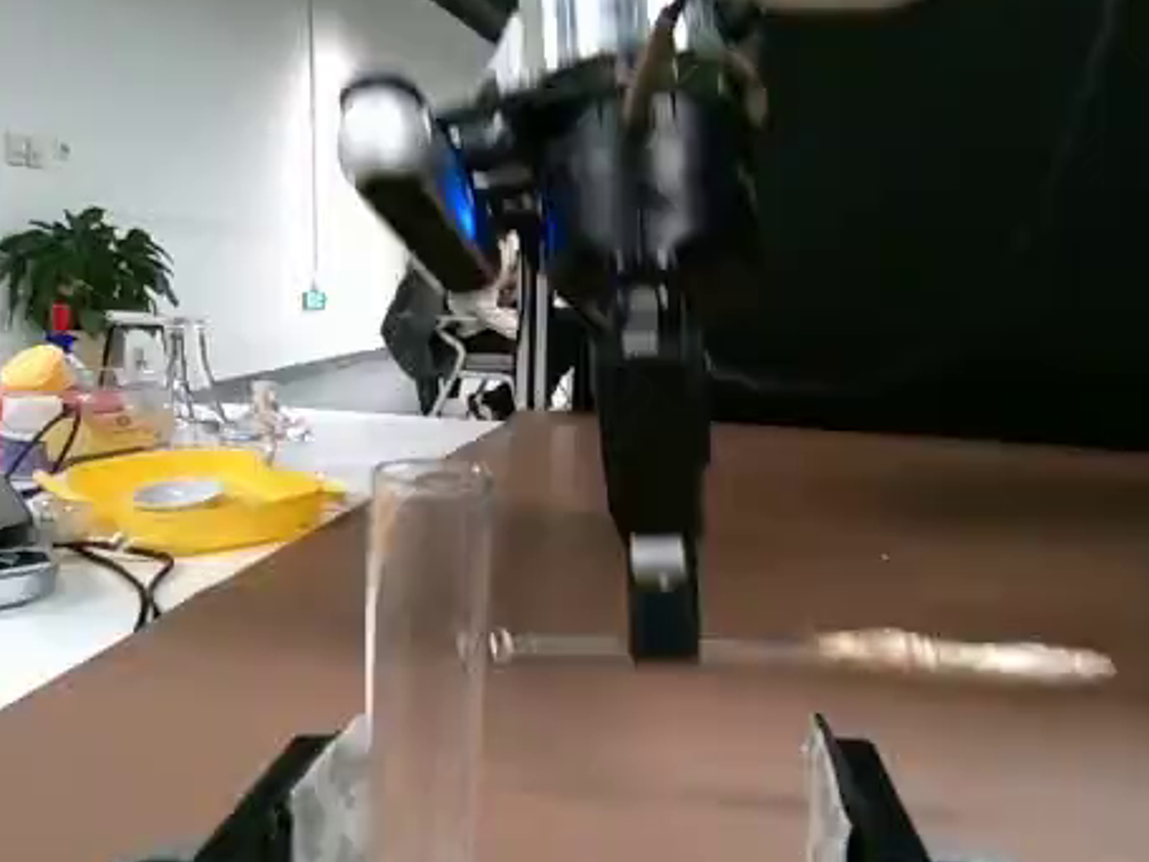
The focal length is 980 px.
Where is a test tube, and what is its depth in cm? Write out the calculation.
Position in the image: (432, 505)
Edges: (372, 739), (480, 742)
Apparent span = √((480 - 372)² + (742 - 739)²) = 108 px
Real span ≈ 2.0 cm
Depth = focal length · real span / apparent span = 980 · 2.0 / 108 = 18.1 cm
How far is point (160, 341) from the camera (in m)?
1.047
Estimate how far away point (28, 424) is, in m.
0.853
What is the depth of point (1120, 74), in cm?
113.4
